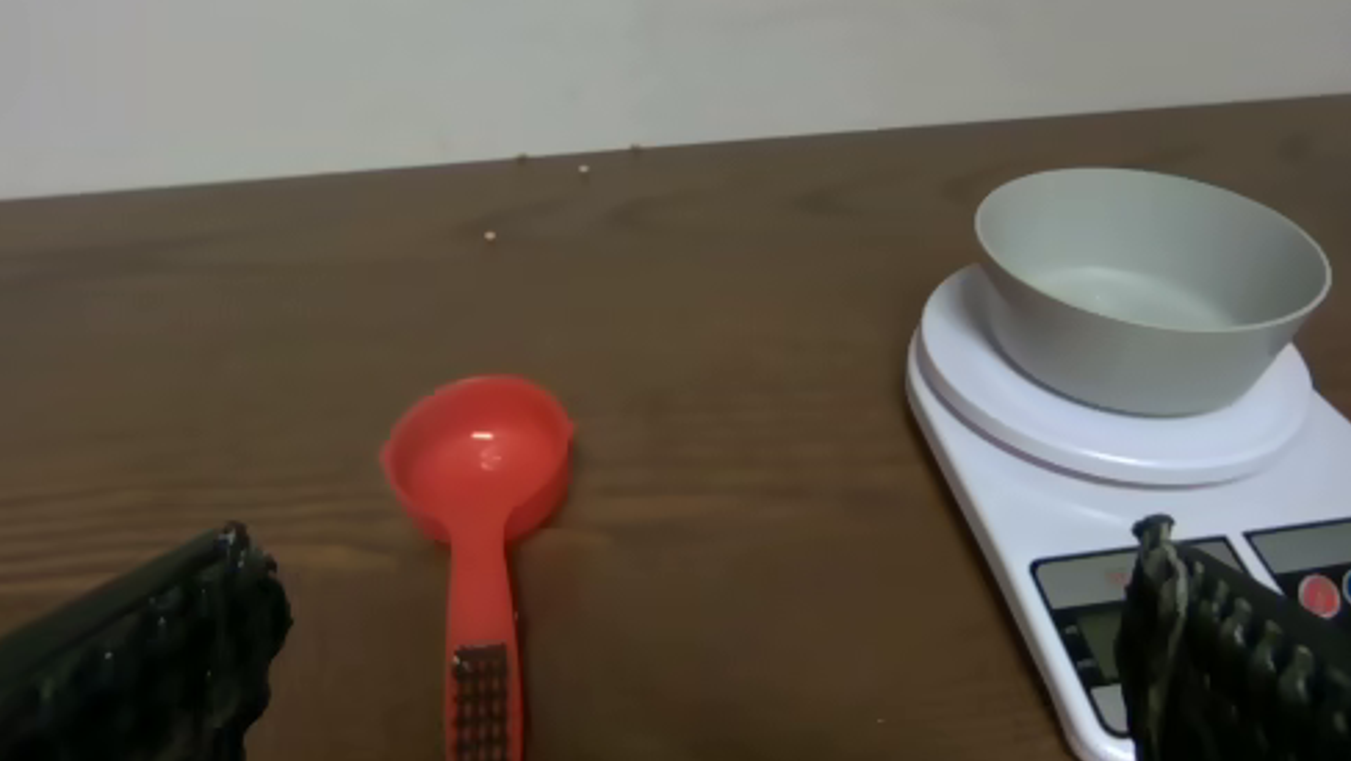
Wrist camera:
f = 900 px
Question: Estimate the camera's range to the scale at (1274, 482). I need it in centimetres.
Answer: ~30.4 cm

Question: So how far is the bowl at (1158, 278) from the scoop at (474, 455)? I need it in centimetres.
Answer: ~28.6 cm

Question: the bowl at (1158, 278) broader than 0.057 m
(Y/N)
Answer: Y

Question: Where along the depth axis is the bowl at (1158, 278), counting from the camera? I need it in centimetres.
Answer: ~37.3 cm

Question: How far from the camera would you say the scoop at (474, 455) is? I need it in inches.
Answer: ~13.4 in

